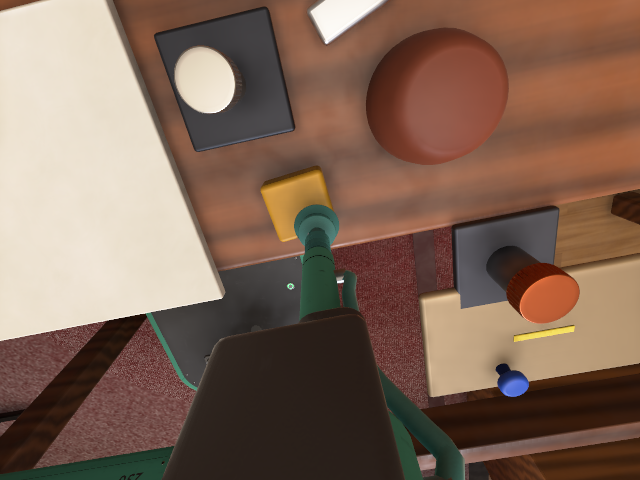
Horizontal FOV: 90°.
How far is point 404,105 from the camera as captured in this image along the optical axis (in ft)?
0.63

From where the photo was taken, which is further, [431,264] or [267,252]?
[431,264]

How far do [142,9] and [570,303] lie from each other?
1.208ft

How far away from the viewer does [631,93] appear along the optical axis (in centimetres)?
24.3

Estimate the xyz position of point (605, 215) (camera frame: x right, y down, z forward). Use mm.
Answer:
(983, -84, 1095)

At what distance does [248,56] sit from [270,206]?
0.10 m

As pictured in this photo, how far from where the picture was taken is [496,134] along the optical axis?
25.3 centimetres

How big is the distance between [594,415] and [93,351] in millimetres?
1107

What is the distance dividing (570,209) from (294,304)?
0.99 meters

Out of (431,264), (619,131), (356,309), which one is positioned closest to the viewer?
(356,309)

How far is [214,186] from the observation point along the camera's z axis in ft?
0.87

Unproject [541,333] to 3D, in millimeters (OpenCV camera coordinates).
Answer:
(223, 94, 320)

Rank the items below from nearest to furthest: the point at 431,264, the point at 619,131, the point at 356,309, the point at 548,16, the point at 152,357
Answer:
1. the point at 356,309
2. the point at 548,16
3. the point at 619,131
4. the point at 431,264
5. the point at 152,357

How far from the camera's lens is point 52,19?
20.5 cm

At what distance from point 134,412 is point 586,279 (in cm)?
167.8

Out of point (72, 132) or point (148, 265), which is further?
point (148, 265)

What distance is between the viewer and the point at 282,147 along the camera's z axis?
25.3 centimetres

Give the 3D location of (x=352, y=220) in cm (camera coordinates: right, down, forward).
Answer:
(2.9, -1.7, 27.9)

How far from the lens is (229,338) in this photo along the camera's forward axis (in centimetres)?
6.4

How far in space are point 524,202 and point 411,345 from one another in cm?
111.0

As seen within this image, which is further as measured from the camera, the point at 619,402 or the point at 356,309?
the point at 619,402

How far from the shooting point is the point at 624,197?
103.2 centimetres

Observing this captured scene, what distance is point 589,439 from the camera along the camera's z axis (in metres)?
0.50
